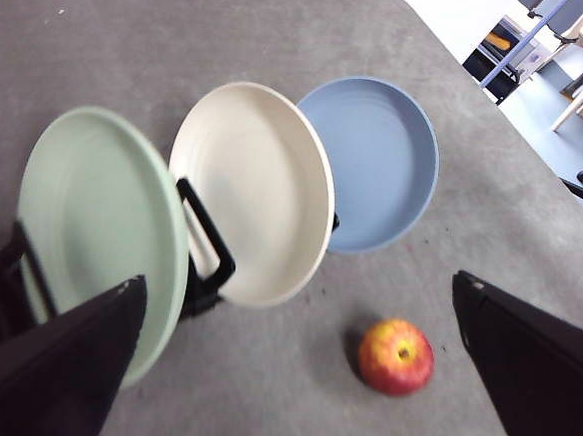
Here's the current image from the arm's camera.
The vertical direction in the picture that takes the green plate at (100,213) to the blue plate at (375,131) is up.
The green plate at (100,213), compared to the blue plate at (375,131), appears on the left side in the image.
With respect to the fingertips, the apple shows up on the right side of the frame.
